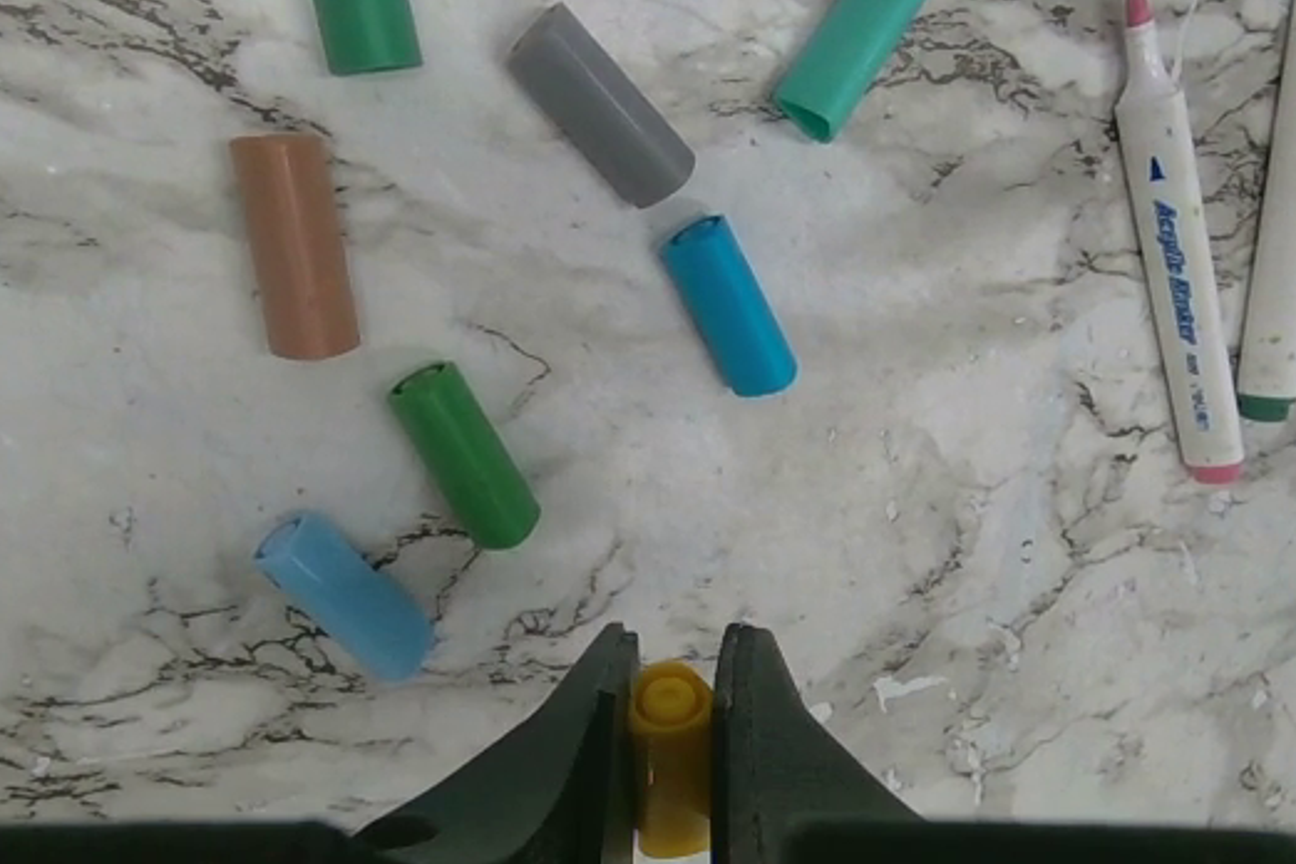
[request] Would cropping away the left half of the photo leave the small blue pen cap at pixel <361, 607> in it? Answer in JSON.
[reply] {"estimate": "no"}
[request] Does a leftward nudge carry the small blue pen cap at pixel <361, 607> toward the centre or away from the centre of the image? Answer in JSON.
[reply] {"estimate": "away from the centre"}
